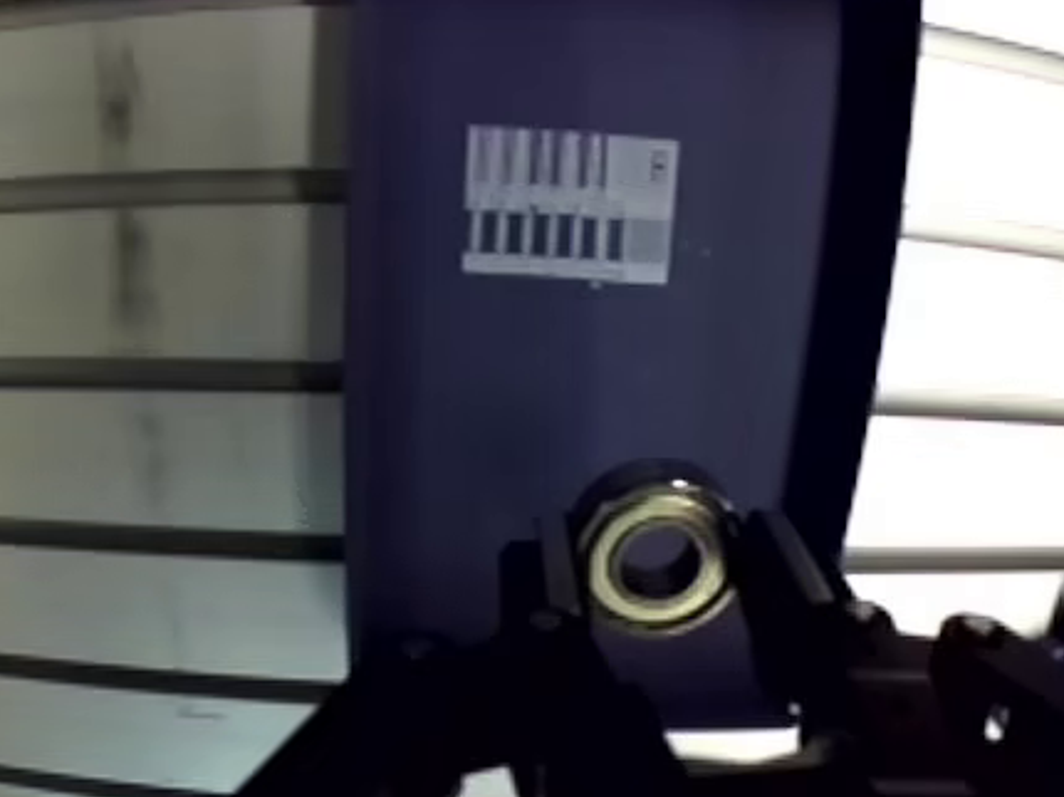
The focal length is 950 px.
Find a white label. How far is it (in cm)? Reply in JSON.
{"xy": [567, 186], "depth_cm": 22.0}
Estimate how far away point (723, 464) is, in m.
0.246
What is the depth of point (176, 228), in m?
0.228
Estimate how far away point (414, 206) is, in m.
0.221
